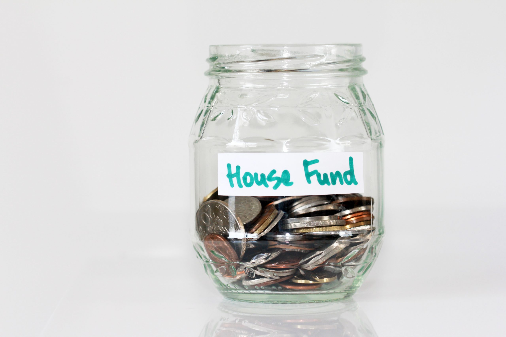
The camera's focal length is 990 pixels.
[request] How far is the clear glass mason jar at x=287, y=174 from where the picture was taken, in inches? Reply in plain English.
[reply] Its depth is about 16.2 inches.
[request] The pile of coins at x=284, y=237: how long, in inches? Reply in plain English.
[reply] around 2.9 inches
[request] What's the clear glass mason jar at x=287, y=174's width, in inches? Reply in plain English.
[reply] That'd be about 3.2 inches.
[request] What's the distance from my viewpoint to the pile of coins at x=284, y=237, in inches? Reply in plain English.
[reply] The camera is 16.2 inches from the pile of coins at x=284, y=237.
